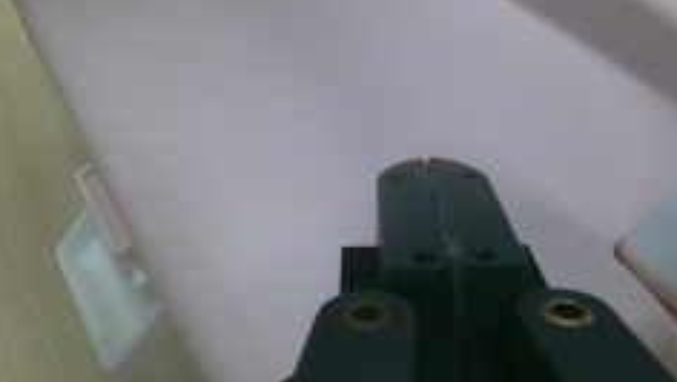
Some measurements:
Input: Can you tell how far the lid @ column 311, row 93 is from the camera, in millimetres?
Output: 139 millimetres.
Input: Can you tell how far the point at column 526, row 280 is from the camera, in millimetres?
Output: 78 millimetres.
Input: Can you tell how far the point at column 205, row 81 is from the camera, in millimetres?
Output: 151 millimetres.
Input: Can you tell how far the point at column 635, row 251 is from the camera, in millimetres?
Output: 89 millimetres.
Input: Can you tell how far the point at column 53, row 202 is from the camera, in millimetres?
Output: 330 millimetres.
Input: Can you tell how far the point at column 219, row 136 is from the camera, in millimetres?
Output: 137 millimetres.
